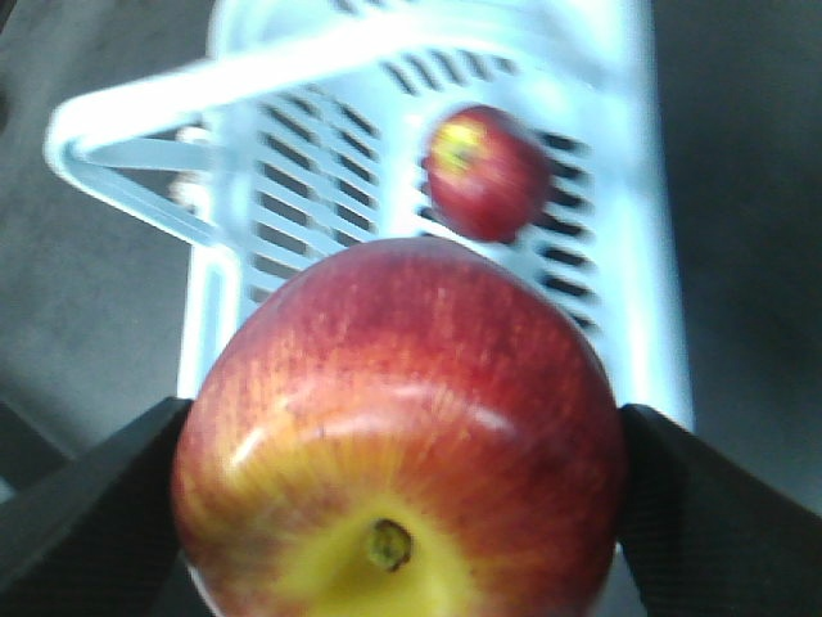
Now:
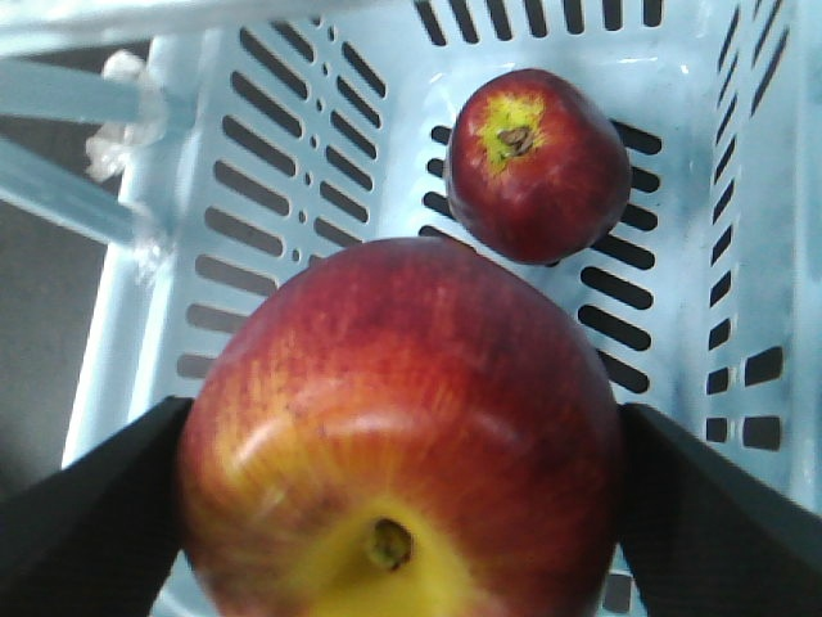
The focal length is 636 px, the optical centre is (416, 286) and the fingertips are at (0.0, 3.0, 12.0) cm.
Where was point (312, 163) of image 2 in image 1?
[327, 191]
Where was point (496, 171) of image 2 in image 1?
[457, 179]
